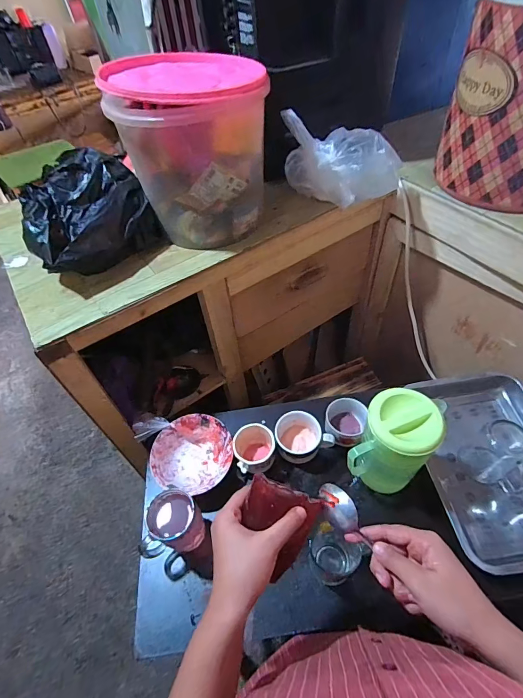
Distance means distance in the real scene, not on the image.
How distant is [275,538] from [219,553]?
5.8 centimetres

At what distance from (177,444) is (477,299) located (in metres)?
0.719

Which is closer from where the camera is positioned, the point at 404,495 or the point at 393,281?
the point at 404,495

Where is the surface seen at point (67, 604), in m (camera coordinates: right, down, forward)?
(-0.665, 0.873, 1.245)

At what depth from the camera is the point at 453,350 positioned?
3.022 ft

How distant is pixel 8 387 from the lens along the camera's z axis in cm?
190.6

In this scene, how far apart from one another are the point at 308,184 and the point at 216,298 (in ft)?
0.922

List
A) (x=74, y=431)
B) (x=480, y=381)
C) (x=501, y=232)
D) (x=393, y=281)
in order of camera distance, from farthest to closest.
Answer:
1. (x=74, y=431)
2. (x=393, y=281)
3. (x=480, y=381)
4. (x=501, y=232)

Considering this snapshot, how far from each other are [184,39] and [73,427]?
1.565m

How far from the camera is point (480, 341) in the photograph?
2.802ft

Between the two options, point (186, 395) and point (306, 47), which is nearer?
point (306, 47)

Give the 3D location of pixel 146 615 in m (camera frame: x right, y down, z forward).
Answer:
(-0.181, 0.420, 0.574)

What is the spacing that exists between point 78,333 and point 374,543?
51.5 centimetres

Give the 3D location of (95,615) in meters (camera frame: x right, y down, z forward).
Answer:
(-0.563, 0.906, 1.238)

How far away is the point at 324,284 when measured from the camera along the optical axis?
1.038 m

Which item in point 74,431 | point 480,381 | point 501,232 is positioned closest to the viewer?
point 501,232

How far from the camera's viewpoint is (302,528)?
15.34 inches

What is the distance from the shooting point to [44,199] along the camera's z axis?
604 mm

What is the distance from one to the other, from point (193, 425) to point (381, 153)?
2.068ft

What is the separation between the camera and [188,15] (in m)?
1.027

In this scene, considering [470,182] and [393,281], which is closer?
[470,182]

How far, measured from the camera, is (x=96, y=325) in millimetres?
597

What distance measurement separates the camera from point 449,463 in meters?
0.704
